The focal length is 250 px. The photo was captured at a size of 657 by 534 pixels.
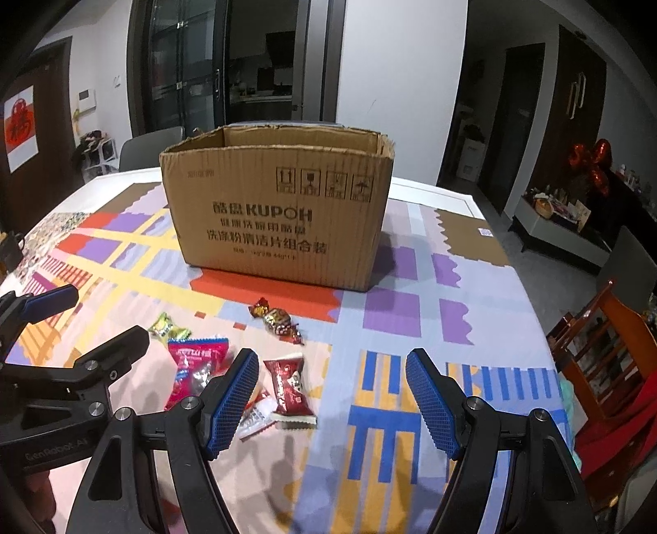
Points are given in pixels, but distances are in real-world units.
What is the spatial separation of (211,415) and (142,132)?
224.2 centimetres

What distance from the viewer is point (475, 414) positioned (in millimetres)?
69

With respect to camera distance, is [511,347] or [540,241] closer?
[511,347]

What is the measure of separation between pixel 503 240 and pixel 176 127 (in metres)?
2.439

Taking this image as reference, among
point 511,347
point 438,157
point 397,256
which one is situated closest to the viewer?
point 511,347

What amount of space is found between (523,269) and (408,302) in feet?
6.416

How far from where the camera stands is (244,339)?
0.231 metres

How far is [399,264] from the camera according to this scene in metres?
0.329

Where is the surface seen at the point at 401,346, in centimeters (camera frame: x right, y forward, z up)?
(6.8, 23.7, -6.3)

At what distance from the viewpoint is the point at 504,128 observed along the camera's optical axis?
2.085 meters

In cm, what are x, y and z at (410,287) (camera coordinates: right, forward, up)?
(9.5, 29.8, -0.6)

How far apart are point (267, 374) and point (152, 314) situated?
0.161 metres

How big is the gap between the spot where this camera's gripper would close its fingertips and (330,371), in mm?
96

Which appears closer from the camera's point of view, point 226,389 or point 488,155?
point 226,389

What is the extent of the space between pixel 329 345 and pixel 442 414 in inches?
6.44

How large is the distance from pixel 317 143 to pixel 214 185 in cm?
16.1

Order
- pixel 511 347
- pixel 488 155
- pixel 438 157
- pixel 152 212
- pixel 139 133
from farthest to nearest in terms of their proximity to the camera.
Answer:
1. pixel 488 155
2. pixel 139 133
3. pixel 438 157
4. pixel 152 212
5. pixel 511 347

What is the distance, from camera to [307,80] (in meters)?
1.147

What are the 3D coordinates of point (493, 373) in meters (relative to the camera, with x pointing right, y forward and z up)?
(0.168, 0.214, -0.095)

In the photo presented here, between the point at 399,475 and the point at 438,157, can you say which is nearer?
the point at 399,475

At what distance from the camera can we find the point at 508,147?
80.44 inches

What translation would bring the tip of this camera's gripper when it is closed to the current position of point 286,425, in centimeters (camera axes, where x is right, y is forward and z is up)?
(-3.8, 4.7, -7.7)

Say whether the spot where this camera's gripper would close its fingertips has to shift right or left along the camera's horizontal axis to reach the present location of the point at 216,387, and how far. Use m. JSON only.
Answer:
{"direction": "left", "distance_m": 0.047}

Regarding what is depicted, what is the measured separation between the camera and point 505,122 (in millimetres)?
2045

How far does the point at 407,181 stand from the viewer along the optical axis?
573 mm

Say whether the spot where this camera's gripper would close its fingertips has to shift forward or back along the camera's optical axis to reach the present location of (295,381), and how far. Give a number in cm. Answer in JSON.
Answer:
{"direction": "forward", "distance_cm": 5.8}

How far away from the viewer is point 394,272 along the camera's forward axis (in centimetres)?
31.6
